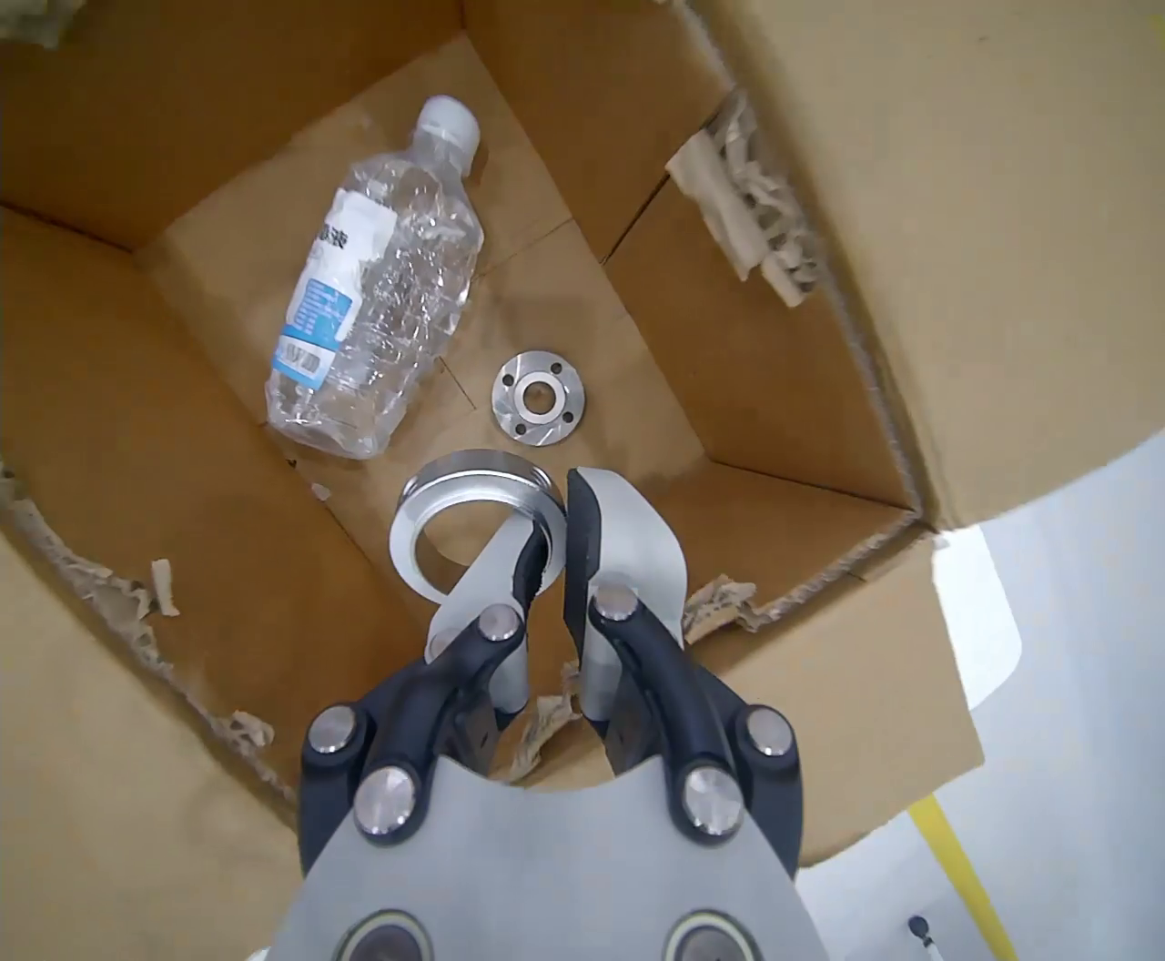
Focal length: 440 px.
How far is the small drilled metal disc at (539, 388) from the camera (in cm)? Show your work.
Physical size ≈ 5.9 cm
Edges: (539, 350), (539, 446)
Apparent size = 446 − 350 = 96 px
Distance = focal length × physical size / apparent size = 440 × 5.9 / 96 = 27.0 cm
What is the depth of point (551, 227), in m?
0.257
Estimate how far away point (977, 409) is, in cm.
13.0
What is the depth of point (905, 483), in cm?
14.4
